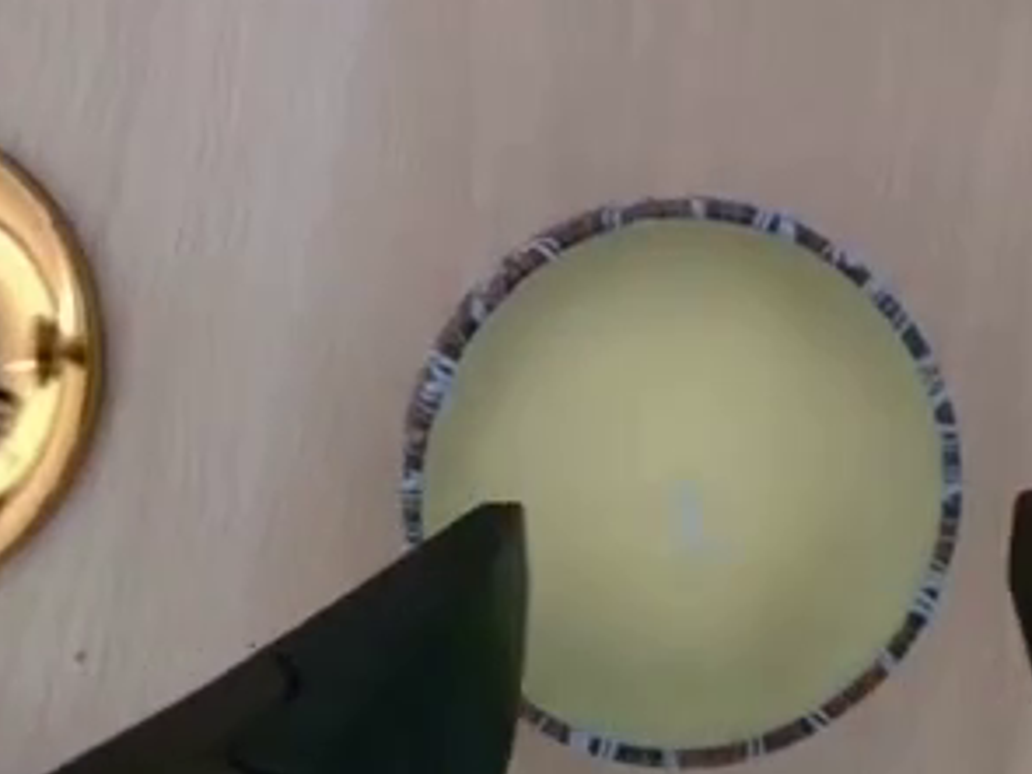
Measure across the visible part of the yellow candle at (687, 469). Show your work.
Actual span ~ 6.0 cm
Opposite edges: (535, 235), (845, 710)
Span in pixels = sqrt((845 - 535)**2 + (710 - 235)**2) = 567 px
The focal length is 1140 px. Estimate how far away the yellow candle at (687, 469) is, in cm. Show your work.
Distance from the camera = focal length * actual span / span in pixels = 1140 * 6.0 / 567 = 12.1 cm
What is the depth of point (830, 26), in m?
0.154
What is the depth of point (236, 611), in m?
0.150
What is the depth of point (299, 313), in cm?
15.1
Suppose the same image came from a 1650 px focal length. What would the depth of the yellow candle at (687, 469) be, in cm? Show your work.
Distance from the camera = focal length * actual span / span in pixels = 1650 * 6.0 / 567 = 17.5 cm
